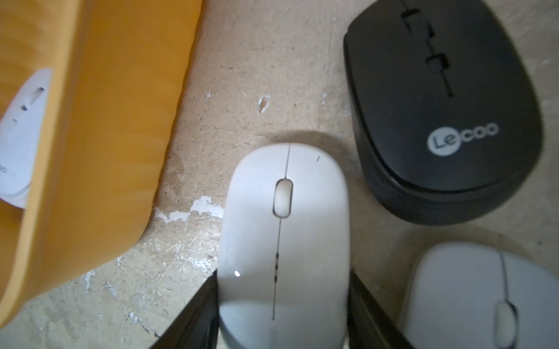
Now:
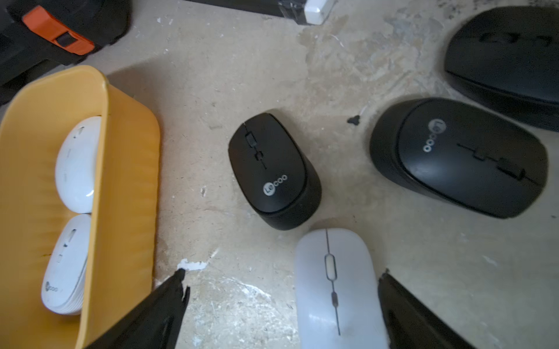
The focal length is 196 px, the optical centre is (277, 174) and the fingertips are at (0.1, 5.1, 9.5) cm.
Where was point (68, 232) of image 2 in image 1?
[31, 90]
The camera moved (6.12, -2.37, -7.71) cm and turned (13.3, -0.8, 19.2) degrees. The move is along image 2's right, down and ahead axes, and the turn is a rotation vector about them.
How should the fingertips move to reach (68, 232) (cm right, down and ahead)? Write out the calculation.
In image 1: (31, 90)
Lens distortion: small
With the camera's turn undone = (31, 90) rotated by (-13.3, 0.8, -19.2) degrees = (37, 219)
Shift in x = 37 - 68 = -31 px
Pixels from centre = 37 - 277 = -240 px
Depth = (focal length * move right - pixels from centre * move ahead) / shift = (196 * 6.12 - (-240) * (-7.71)) / (-31) = (1199.52 - 1850.4) / (-31) = -650.88 / (-31) = 21.0 cm
Right of the camera ≈ -22.5 cm
Down from the camera ≈ 5.9 cm
From the fingertips = (right, down, depth) - fingertips = (-22.5, 5.9, 21.0) - (0.1, 5.1, 9.5) = (-22.6, 0.8, 11.5) cm
Would the fingertips close on that exact spot? no
